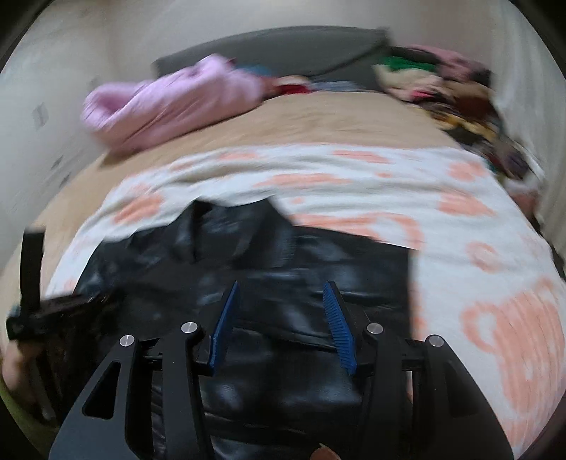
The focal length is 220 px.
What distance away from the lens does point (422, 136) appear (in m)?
0.56

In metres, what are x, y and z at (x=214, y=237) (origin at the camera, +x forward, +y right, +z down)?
(0.282, -0.089, 0.007)

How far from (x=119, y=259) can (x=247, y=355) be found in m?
0.22

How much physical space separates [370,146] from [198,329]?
56.5cm

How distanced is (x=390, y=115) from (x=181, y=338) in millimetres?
1009

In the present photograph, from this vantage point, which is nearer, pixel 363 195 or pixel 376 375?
pixel 376 375

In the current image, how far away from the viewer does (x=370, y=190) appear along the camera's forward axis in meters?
0.34

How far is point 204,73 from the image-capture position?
712 millimetres

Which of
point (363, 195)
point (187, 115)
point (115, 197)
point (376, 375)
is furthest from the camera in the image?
point (187, 115)

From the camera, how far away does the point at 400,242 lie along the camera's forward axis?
25.7cm

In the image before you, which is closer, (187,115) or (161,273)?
(161,273)

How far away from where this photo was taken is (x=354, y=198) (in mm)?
330

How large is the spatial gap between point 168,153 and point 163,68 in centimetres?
171.2

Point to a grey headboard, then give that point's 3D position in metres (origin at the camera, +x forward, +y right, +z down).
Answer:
[283, 49], at (1.308, 0.015, -1.492)

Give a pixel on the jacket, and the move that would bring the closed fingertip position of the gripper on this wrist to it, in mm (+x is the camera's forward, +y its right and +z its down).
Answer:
[283, 262], offset (101, 1, -5)

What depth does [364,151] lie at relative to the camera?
0.47 metres

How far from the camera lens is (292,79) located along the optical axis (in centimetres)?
134.8

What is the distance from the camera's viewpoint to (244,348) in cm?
15.9

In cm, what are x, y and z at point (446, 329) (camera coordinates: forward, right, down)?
(16.2, 17.4, 10.2)
